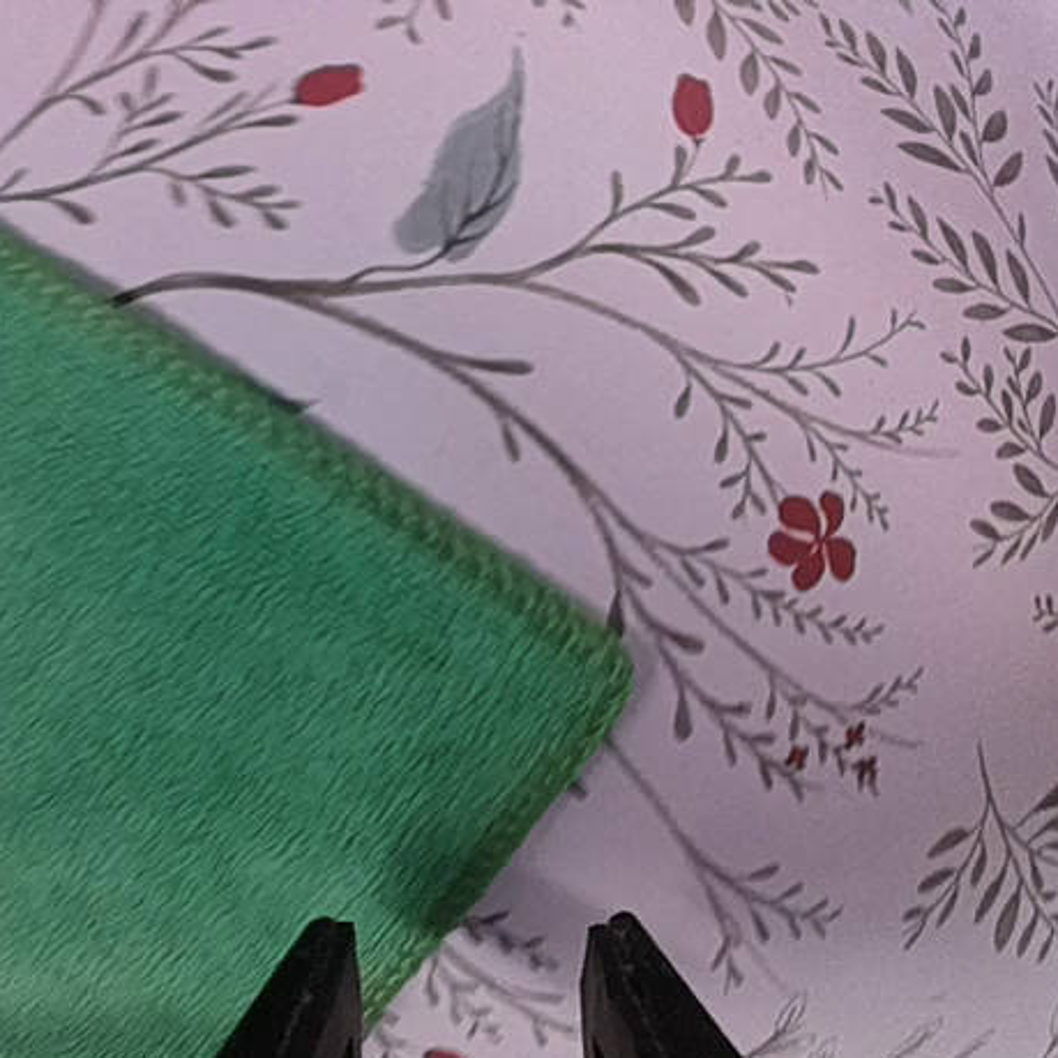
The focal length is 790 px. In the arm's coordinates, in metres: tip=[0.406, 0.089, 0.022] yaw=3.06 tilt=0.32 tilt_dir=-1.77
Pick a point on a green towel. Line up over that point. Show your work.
Green towel: at (111, 681)
Spot straight below the gripper: (465, 892)
Error right in the image ~ -0.048 m
Error up in the image ~ 0.034 m
Image right, in the arm's axes = (cos(yaw), sin(yaw)) = (cos(3.06), sin(3.06)) = (-0.997, 0.082)
Image up, in the arm's axes = (-sin(yaw), cos(yaw)) = (-0.082, -0.997)
Move = error right * image right + error up * image up = -0.048 * (-0.997, 0.082) + 0.034 * (-0.082, -0.997) = (0.045, -0.038) m
Target = tip + move = (0.406, 0.089) + (0.045, -0.038) = (0.451, 0.051) m
Distance to move = sqrt(0.045**2 + (-0.038)**2) = 0.059 m
Lined up to begin with (within 0.02 m)? 0.059 >= 0.02, so no
